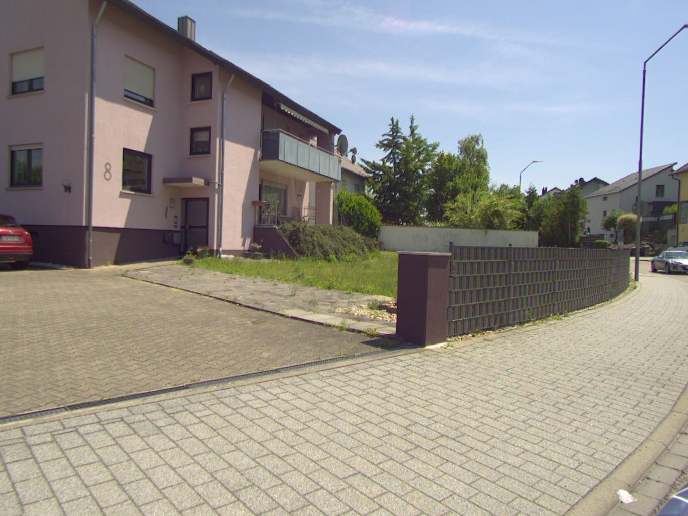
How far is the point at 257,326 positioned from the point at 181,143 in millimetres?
12544

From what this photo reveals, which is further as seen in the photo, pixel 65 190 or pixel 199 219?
pixel 199 219

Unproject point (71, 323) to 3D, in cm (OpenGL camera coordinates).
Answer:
(-376, -87, -654)

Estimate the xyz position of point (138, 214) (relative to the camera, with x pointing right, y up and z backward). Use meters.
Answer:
(-6.76, 1.38, -15.78)

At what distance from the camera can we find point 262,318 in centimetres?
793

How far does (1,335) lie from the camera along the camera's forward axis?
5.62 metres

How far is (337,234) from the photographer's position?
21469mm

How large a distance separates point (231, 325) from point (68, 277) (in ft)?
22.2

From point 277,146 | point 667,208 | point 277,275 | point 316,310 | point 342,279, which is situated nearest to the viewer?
point 316,310

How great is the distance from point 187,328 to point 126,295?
3.21 meters

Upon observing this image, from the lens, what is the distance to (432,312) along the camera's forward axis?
6.52 meters

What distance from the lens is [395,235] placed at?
3337 centimetres

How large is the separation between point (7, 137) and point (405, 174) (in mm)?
36108

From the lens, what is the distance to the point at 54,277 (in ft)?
36.9

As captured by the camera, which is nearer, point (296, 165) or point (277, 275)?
point (277, 275)

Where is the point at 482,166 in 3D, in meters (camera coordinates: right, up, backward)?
(10.98, 7.05, -41.38)

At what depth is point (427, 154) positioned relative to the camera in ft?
159

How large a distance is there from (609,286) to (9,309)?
12.9 metres

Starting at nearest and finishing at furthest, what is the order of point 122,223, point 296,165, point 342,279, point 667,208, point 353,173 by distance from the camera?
point 342,279 → point 122,223 → point 296,165 → point 353,173 → point 667,208

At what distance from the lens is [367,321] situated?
7.82 meters

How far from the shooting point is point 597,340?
7596mm

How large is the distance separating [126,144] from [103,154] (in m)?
1.03

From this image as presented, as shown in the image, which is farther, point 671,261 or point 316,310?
point 671,261
